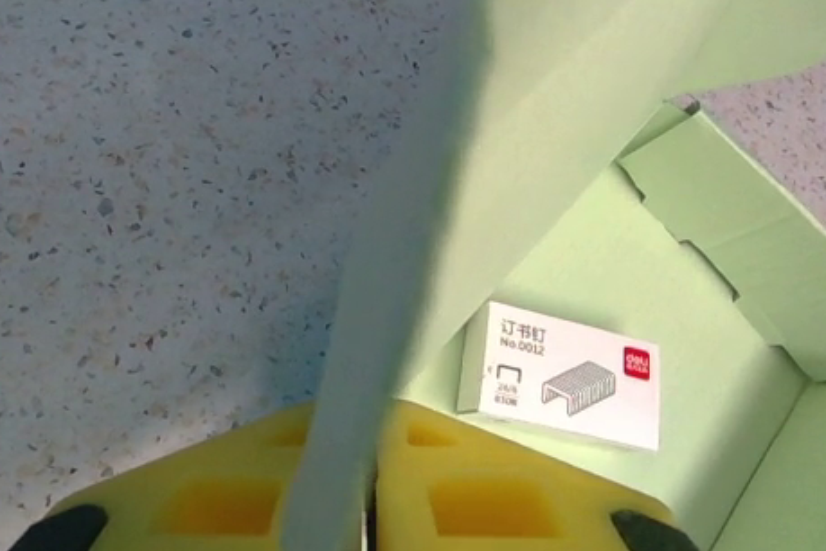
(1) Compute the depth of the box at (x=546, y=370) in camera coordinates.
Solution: Its depth is about 19.1 cm.
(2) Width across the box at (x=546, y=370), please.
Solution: Probably around 3.0 cm.
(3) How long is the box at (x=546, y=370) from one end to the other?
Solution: close to 5.7 cm
